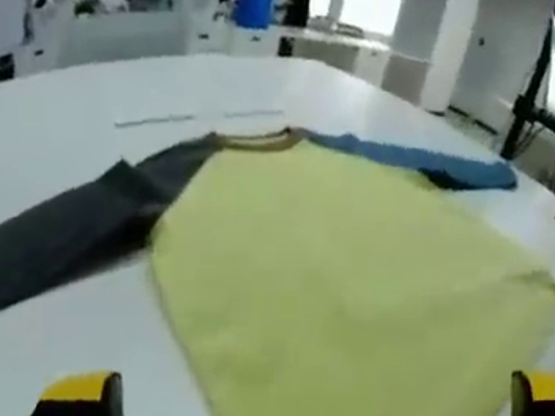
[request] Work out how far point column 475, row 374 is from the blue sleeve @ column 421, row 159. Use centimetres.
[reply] Approx. 36.5 cm
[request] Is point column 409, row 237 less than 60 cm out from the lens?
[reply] Yes
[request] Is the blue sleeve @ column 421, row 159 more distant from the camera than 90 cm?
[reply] No
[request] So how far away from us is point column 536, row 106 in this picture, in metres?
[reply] Approx. 0.661 m
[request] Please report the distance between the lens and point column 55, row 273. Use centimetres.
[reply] Approx. 22.1 cm
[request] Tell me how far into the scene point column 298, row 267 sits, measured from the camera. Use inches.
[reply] Approx. 10.4 in
